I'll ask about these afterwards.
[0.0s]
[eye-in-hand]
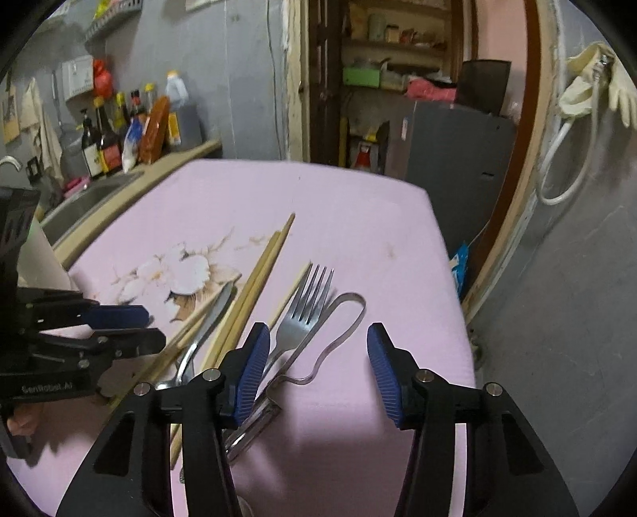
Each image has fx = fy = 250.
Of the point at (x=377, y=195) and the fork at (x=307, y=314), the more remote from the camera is the point at (x=377, y=195).
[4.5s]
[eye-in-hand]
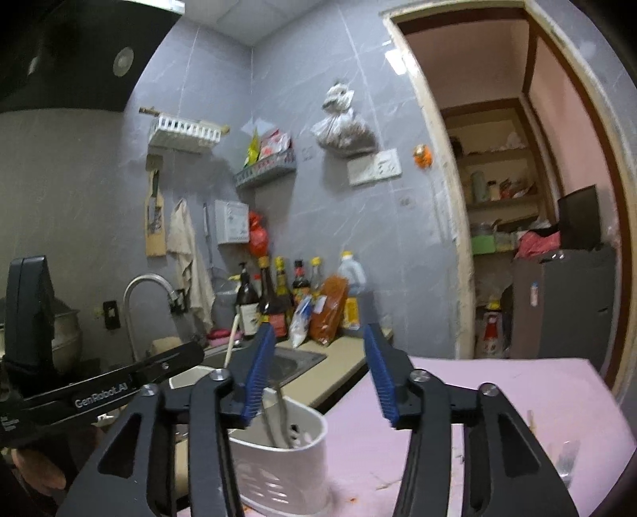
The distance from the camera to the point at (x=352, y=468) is 210 mm.
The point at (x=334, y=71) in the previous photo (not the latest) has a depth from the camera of 1053 mm.
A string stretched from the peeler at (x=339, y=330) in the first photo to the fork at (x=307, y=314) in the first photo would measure 27 mm.
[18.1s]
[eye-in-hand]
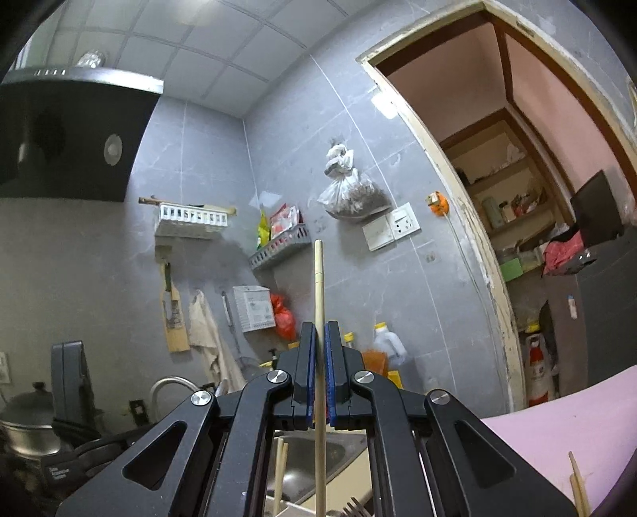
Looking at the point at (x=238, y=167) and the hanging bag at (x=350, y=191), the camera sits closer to the hanging bag at (x=350, y=191).
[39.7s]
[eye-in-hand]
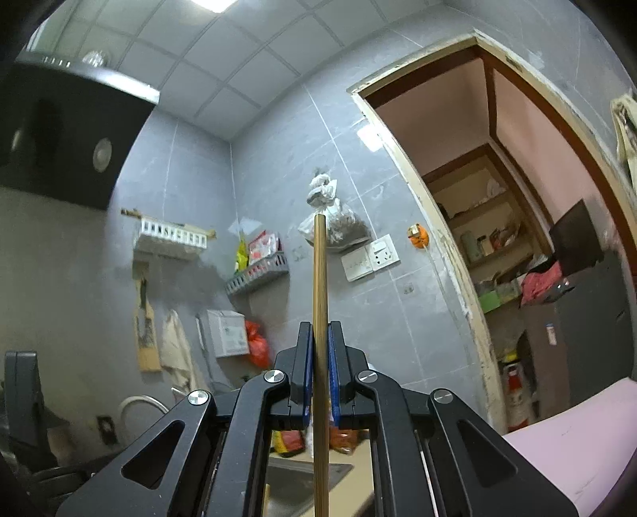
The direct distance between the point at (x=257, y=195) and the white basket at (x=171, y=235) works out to 496 mm.
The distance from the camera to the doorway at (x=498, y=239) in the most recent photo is 1505 mm.
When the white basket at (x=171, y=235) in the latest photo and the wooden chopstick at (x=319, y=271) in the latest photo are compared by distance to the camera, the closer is the wooden chopstick.
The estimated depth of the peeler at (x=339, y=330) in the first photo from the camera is 173 mm.
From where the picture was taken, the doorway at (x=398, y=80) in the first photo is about 1261 mm away.
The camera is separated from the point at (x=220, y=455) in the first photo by 44 mm.
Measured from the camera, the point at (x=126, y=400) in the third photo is 439 mm away.
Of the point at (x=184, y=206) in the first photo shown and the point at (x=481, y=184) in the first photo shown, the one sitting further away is the point at (x=481, y=184) in the first photo shown.
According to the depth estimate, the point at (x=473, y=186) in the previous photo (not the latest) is 1550 mm from the camera.
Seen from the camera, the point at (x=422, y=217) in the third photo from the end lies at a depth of 642 mm.
